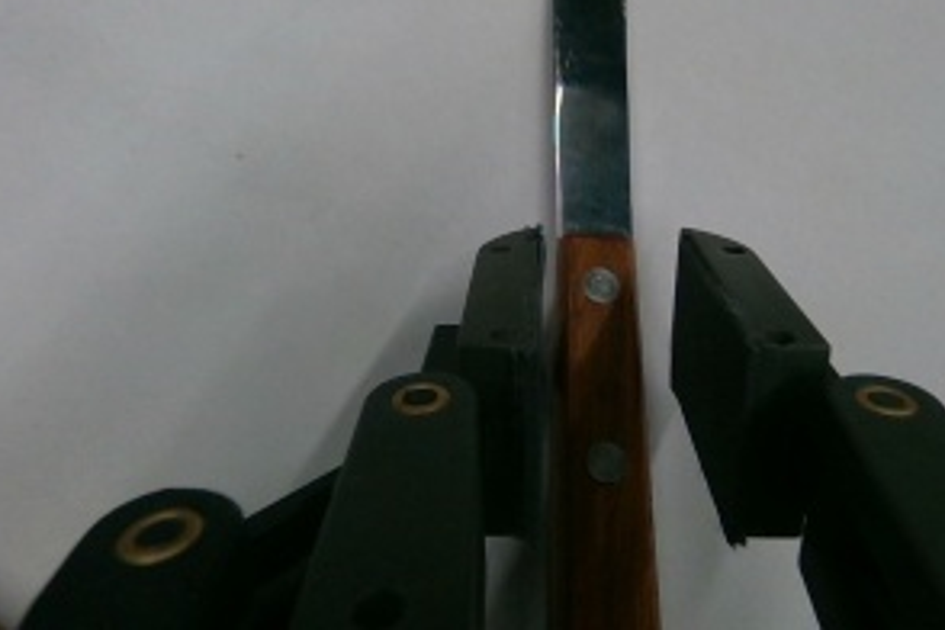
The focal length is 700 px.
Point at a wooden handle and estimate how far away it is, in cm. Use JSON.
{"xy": [602, 589], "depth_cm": 8.0}
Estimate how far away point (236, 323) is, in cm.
11.3
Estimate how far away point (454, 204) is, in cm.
12.6
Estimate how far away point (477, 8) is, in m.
0.145
